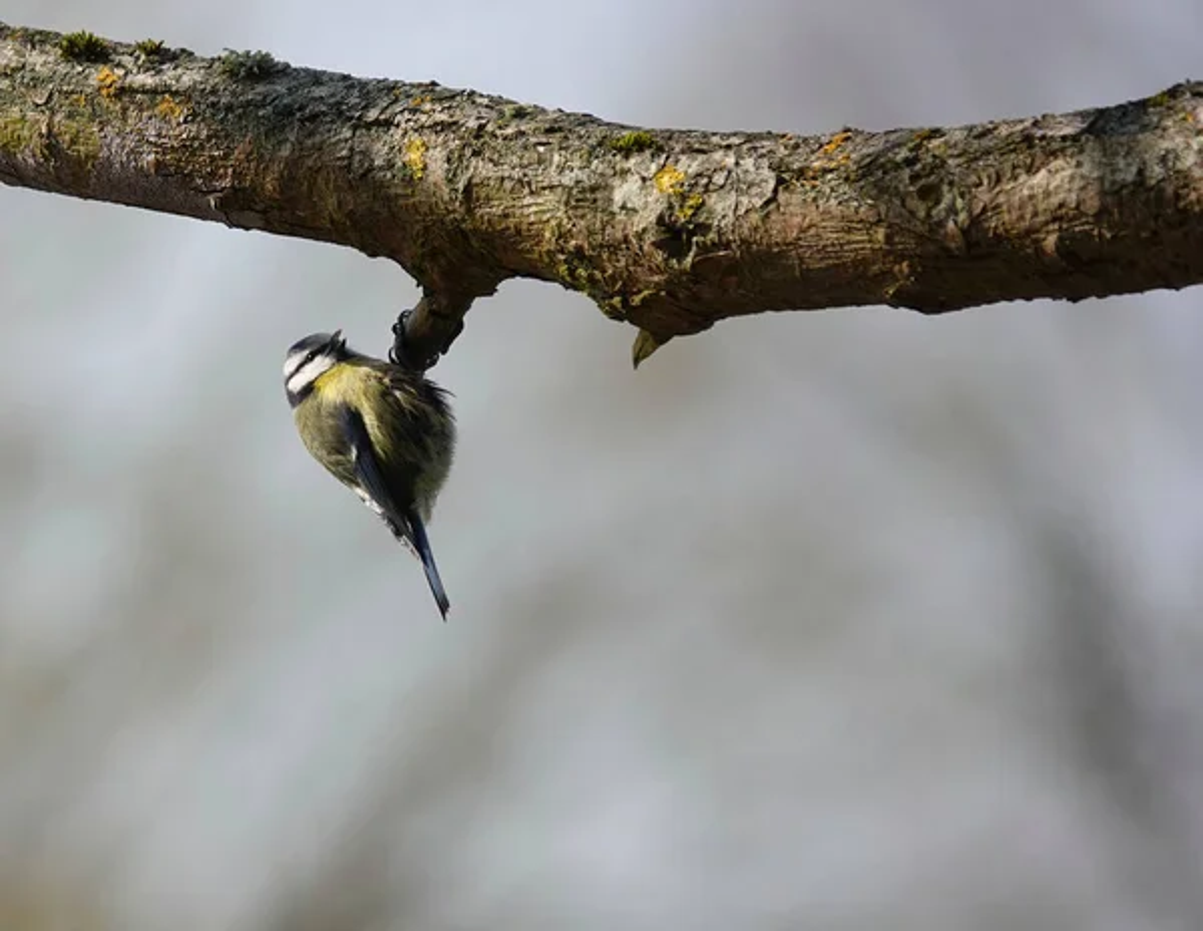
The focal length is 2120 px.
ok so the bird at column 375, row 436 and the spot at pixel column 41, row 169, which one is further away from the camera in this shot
The bird at column 375, row 436.
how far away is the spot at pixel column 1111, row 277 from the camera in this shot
47.8 centimetres.
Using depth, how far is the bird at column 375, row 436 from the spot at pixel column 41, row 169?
18.7 centimetres.
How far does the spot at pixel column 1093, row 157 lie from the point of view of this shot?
47.3 centimetres.
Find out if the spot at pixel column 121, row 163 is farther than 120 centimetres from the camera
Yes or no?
No.
